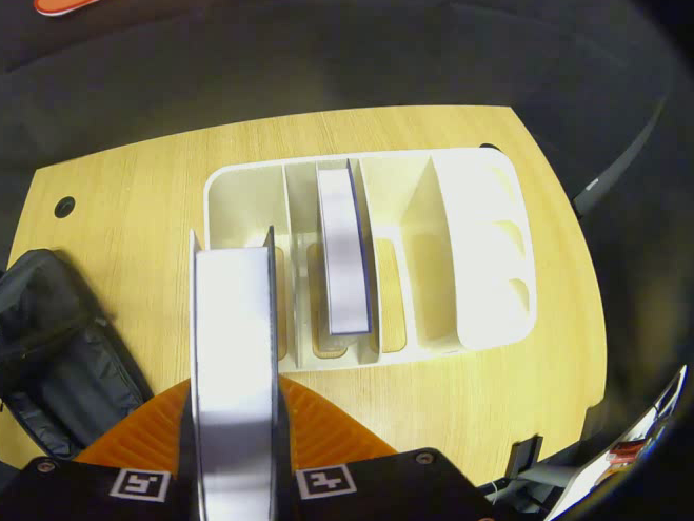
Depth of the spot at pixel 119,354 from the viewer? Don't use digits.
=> Thirty-eight centimetres.
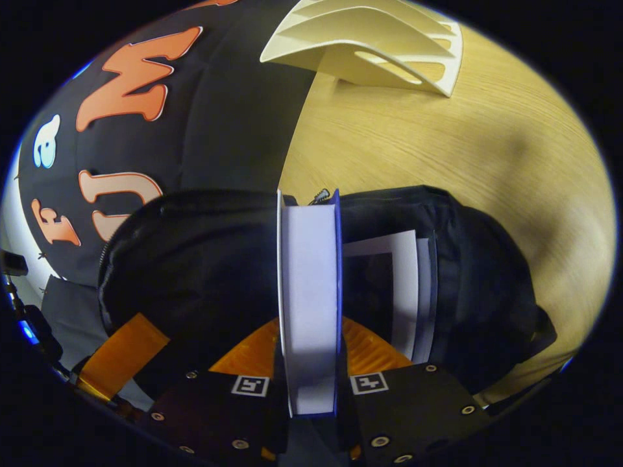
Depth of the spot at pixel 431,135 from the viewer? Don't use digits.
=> Nineteen centimetres.
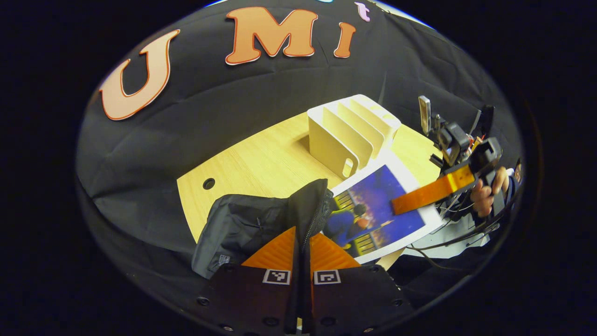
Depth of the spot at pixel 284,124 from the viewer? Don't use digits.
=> Sixty-nine centimetres.
